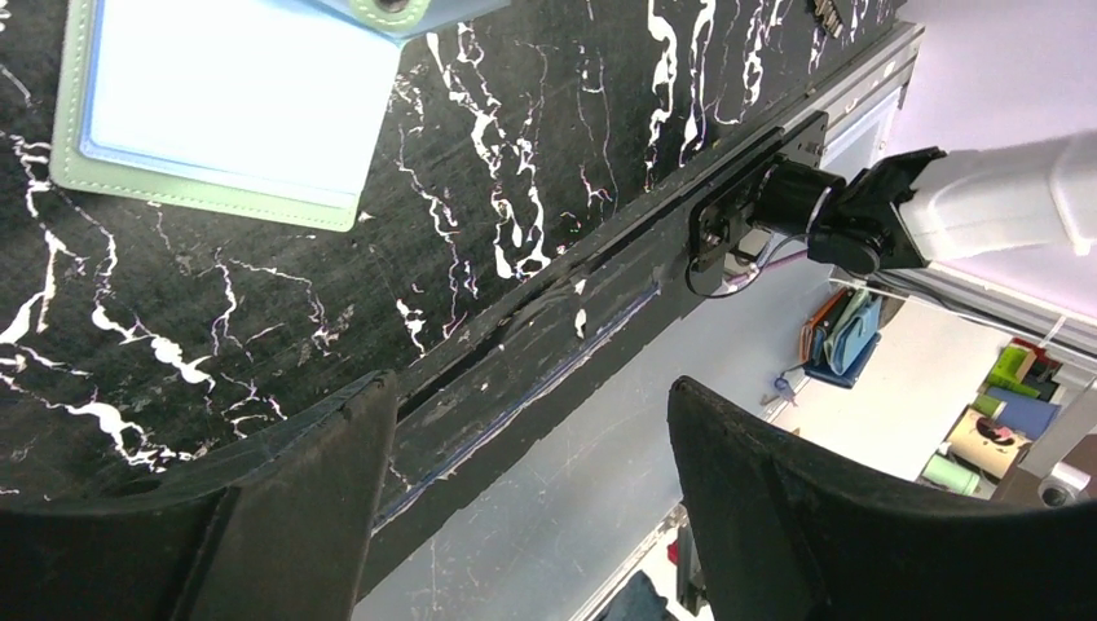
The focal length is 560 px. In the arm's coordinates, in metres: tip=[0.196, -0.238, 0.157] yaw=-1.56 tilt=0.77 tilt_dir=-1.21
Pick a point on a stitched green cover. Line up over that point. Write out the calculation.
Stitched green cover: pixel (78, 174)
Going straight down, the gripper lands at: (308, 212)
Offset right in the image: about -0.068 m
Offset up in the image: about 0.036 m
Image right, in the arm's axes = (cos(yaw), sin(yaw)) = (cos(-1.56), sin(-1.56)) = (0.011, -1.000)
Image up, in the arm's axes = (-sin(yaw), cos(yaw)) = (1.000, 0.011)
Move = offset right * image right + offset up * image up = -0.068 * (0.011, -1.000) + 0.036 * (1.000, 0.011) = (0.035, 0.068) m
Goal = tip + move = (0.196, -0.238) + (0.035, 0.068) = (0.231, -0.170) m
Length of the move = sqrt(0.035^2 + 0.068^2) = 0.076 m
Lined up already (within 0.02 m)? 0.076 >= 0.02, so no
